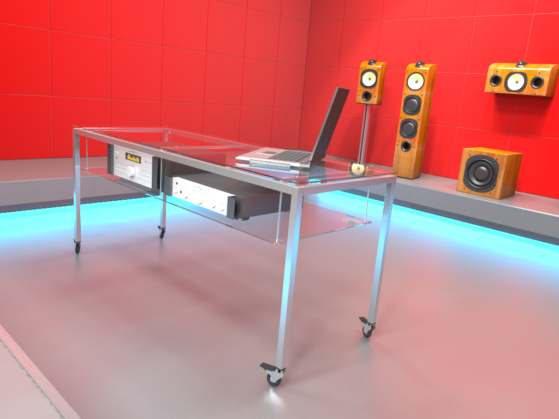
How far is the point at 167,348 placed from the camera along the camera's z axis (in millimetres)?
1771

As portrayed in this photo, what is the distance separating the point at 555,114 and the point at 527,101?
0.83 feet

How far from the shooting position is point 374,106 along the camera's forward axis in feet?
17.2

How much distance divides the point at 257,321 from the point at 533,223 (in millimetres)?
2475

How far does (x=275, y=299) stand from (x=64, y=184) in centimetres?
186

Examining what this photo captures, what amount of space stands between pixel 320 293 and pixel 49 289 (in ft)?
4.08

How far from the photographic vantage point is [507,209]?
364cm

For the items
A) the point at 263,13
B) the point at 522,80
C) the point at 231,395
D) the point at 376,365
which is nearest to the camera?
the point at 231,395

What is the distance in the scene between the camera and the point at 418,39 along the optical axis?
4817 millimetres

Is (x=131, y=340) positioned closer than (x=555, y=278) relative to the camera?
Yes

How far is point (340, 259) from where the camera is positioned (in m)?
2.89

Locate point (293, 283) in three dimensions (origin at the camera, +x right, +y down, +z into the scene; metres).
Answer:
(0.04, 0.23, 1.50)

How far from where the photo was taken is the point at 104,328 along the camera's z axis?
187 cm

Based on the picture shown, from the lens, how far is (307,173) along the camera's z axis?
1.60 meters

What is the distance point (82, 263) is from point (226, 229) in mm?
1042

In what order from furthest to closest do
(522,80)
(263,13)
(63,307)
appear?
1. (263,13)
2. (522,80)
3. (63,307)

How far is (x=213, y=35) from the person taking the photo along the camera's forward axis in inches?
190

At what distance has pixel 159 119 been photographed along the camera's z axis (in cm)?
460

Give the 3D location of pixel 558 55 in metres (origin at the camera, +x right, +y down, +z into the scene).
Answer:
(2.30, -1.26, 3.98)

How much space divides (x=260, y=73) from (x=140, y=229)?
286 cm

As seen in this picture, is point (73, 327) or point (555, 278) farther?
point (555, 278)

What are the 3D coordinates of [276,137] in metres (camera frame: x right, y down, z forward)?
(-0.04, -0.86, 5.78)

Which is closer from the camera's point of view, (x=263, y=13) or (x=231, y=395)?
(x=231, y=395)
